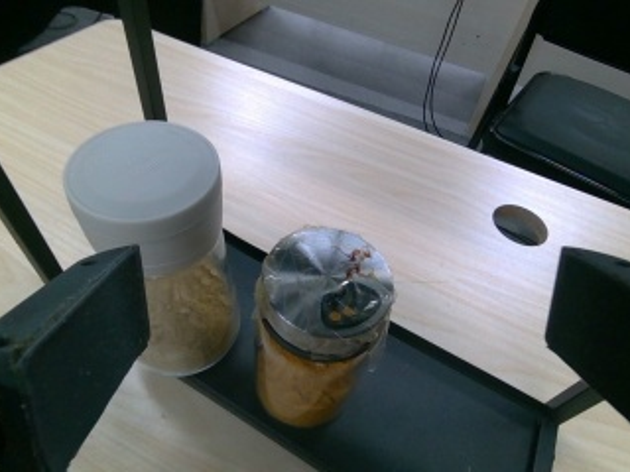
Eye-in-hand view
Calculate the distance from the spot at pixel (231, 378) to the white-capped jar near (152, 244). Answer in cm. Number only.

15.2

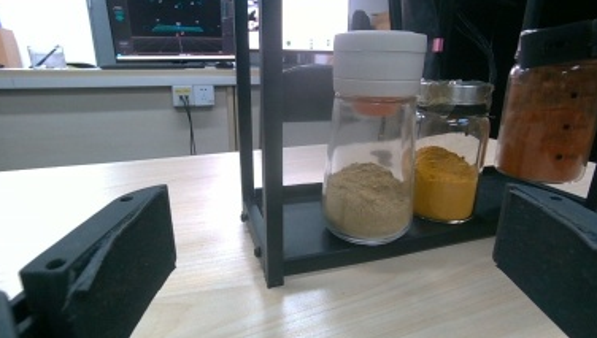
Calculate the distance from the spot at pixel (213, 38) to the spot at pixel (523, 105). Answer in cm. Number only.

179.5

